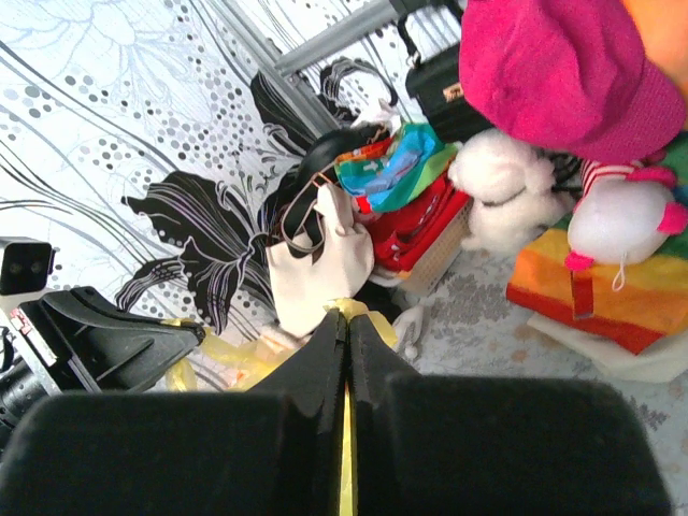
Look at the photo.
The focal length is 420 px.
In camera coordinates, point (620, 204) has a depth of 50cm.
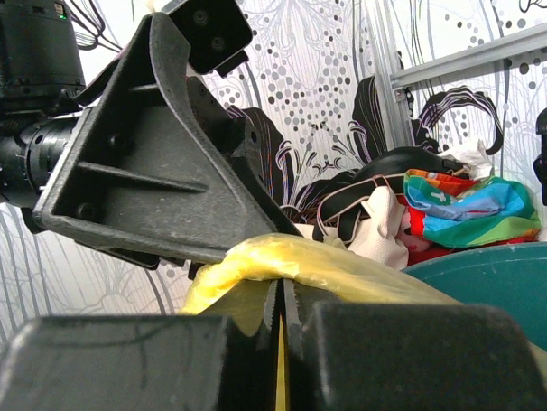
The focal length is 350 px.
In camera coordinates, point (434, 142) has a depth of 73cm.
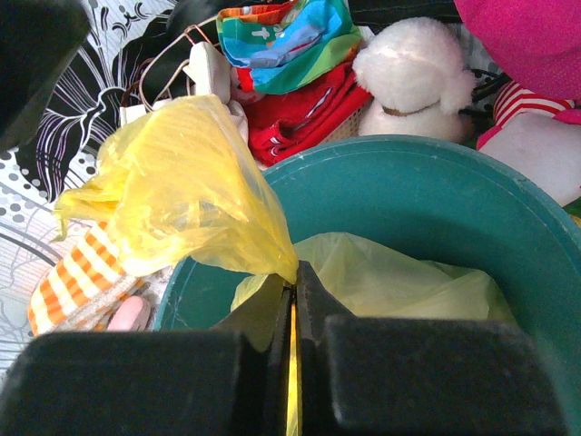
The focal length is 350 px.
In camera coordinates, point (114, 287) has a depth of 60cm.
